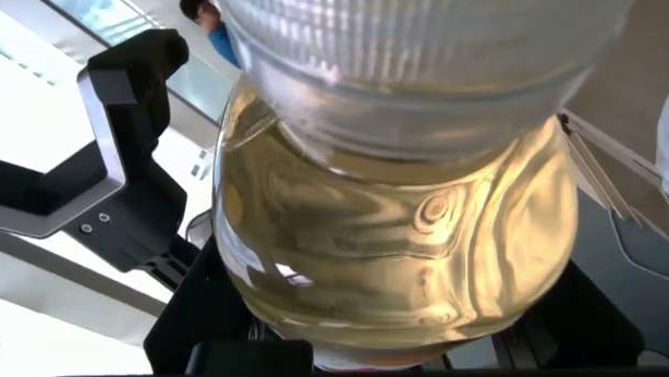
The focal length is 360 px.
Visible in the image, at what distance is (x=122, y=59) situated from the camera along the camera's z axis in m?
0.198

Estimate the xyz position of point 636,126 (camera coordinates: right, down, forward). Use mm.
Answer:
(490, -100, 563)

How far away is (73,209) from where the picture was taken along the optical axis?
0.268 meters

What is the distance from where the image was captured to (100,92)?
8.04 inches

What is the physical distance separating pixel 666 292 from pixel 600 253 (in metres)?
0.207

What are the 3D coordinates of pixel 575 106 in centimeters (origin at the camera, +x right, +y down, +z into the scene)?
(47.1, -16.1, 68.0)

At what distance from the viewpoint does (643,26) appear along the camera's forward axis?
2.201ft

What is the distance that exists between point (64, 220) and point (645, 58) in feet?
2.910

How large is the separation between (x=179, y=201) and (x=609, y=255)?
4.465ft

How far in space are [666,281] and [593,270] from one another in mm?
184

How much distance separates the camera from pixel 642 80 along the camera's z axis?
23.86 inches

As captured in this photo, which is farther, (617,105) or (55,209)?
(617,105)

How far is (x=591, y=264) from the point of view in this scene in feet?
3.869

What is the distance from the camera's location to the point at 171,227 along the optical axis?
1.001ft

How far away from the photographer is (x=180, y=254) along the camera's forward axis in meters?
0.322

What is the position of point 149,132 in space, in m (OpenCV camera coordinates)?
(-0.134, -0.041, 0.254)

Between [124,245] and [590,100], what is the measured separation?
792 millimetres

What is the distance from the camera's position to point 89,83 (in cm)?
21.1

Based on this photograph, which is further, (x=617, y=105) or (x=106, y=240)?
(x=617, y=105)

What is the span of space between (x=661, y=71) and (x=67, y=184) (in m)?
0.848
